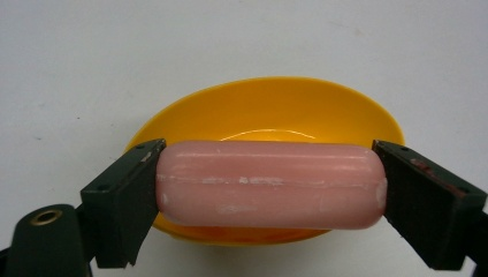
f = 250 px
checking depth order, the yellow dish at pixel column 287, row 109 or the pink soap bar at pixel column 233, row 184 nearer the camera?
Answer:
the pink soap bar
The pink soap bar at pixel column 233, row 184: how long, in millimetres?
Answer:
approx. 71 millimetres
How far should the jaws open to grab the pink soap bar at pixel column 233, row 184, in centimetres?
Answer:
approx. 2.6 centimetres
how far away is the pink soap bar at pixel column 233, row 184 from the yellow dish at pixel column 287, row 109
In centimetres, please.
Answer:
approx. 7.2 centimetres
